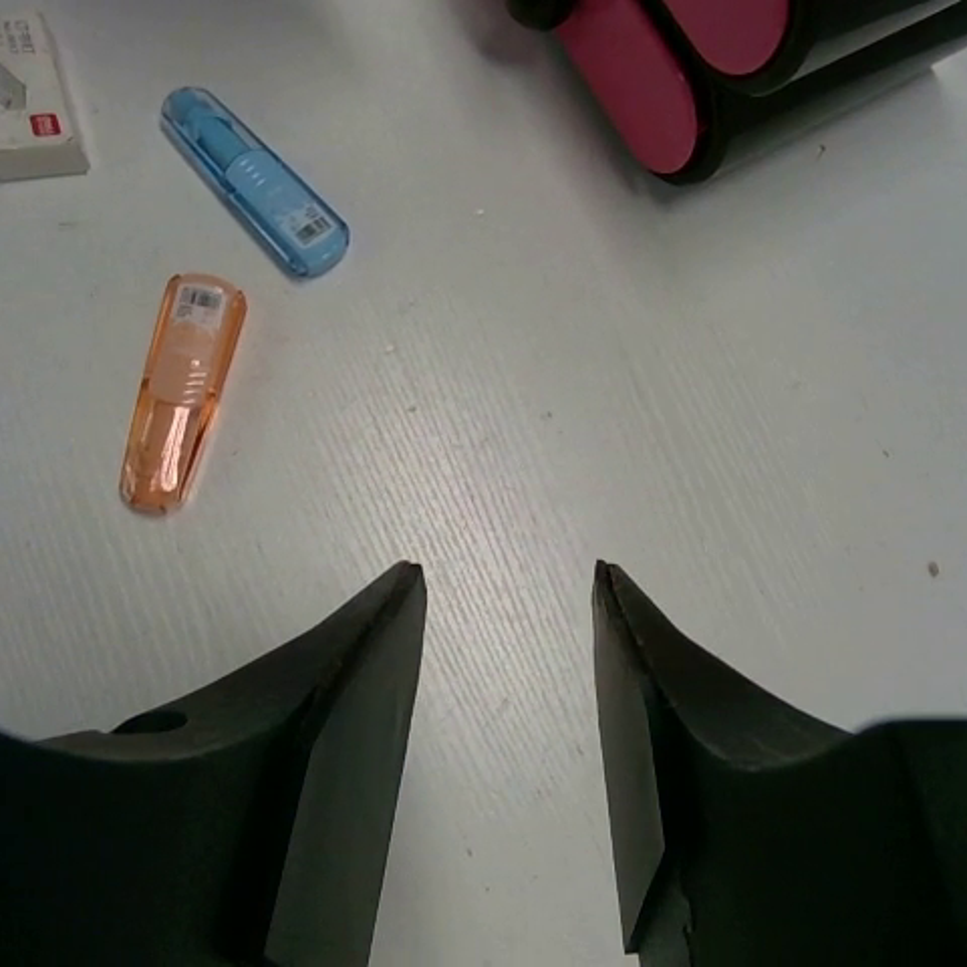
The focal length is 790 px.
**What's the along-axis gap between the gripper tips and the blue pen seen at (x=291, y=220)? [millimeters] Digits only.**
180

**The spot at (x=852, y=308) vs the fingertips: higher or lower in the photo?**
higher

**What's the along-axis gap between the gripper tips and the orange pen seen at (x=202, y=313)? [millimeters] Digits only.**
141

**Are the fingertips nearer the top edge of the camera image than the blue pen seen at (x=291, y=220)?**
no

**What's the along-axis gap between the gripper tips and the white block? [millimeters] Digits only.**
189

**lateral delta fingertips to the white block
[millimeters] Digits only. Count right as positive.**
-174

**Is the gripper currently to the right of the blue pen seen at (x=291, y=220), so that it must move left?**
yes

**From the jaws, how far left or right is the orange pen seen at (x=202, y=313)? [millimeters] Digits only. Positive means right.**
-113

